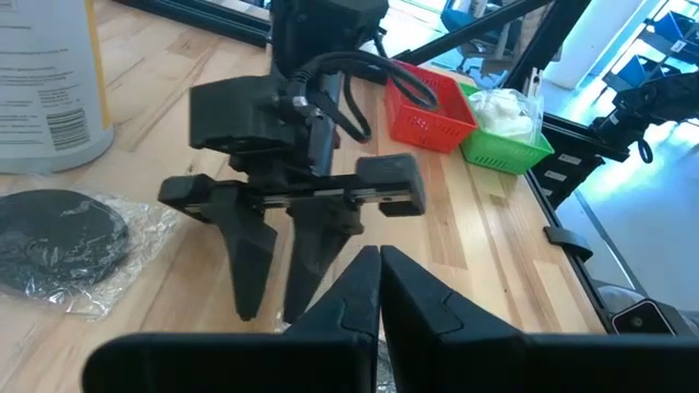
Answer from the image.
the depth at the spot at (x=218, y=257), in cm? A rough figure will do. Roughly 27 centimetres
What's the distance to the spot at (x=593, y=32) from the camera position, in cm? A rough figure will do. Roughly 368 centimetres
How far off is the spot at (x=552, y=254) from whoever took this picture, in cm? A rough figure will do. Roughly 41 centimetres
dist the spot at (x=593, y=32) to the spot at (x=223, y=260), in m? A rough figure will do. Roughly 4.67 metres
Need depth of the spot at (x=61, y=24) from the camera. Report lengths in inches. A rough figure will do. Roughly 9 inches
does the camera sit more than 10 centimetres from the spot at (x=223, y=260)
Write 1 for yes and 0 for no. 1
